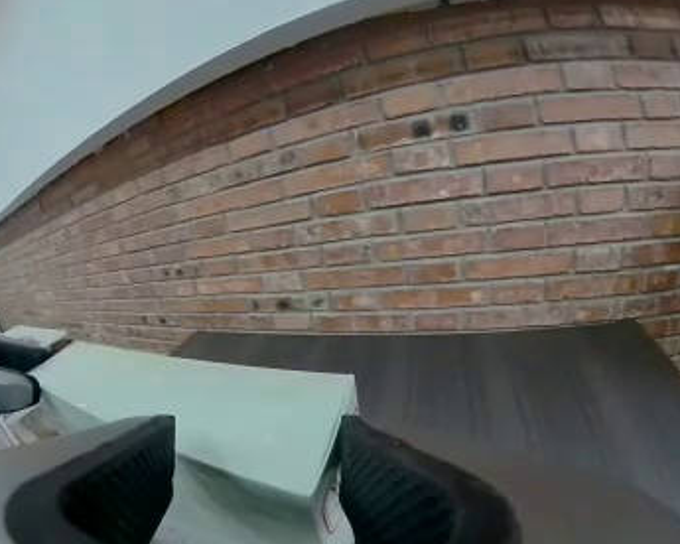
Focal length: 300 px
- Depth-wise, point (186, 328) or point (458, 219): which comes first?
- Point (458, 219)
- Guess how far point (156, 407) is from the lens. Report lengths in inches.
- 3.9 inches
- Going by depth from the camera, is point (326, 115) the nearer one relative to point (399, 284)? (Y/N)
- Y
- Check whether the distance from the camera to point (531, 237) is below 51 inches. (Y/N)
- Y
- In this picture, how far from the camera is point (164, 324) (inches)?
- 36.9 inches
